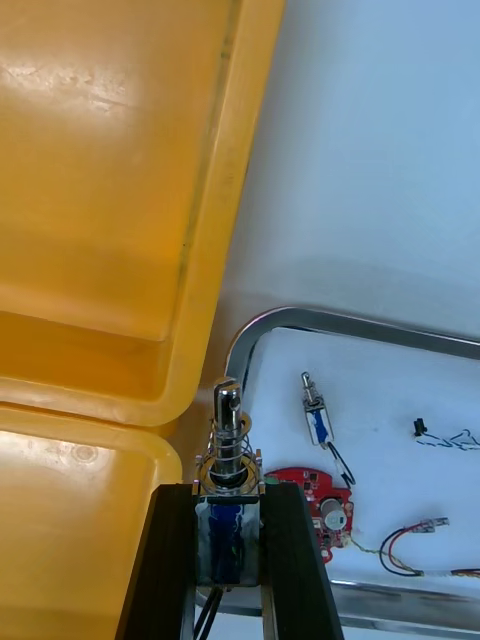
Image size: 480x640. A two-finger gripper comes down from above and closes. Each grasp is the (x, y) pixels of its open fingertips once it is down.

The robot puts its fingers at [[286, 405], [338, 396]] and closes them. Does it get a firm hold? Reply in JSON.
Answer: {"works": true}

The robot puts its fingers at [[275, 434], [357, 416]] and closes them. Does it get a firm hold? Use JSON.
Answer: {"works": true}

